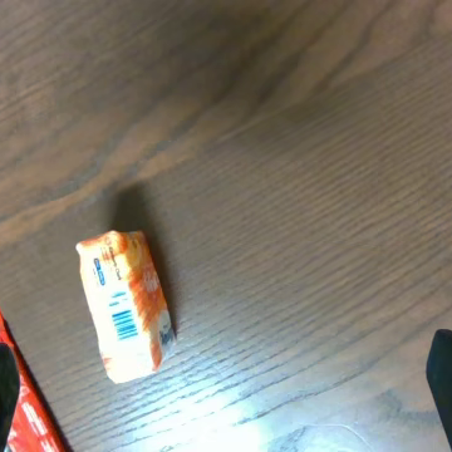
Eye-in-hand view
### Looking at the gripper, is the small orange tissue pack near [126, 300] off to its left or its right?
Relative to the gripper, the small orange tissue pack near [126, 300] is on the left.

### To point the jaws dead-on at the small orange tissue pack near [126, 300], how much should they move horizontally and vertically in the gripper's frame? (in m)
To center the small orange tissue pack near [126, 300] on the tool axis, the gripper moves 0.044 metres left and 0.048 metres down.

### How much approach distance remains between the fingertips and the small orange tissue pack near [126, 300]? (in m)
In the gripper's forward direction, the gap from the tips to the small orange tissue pack near [126, 300] measures 0.098 metres.

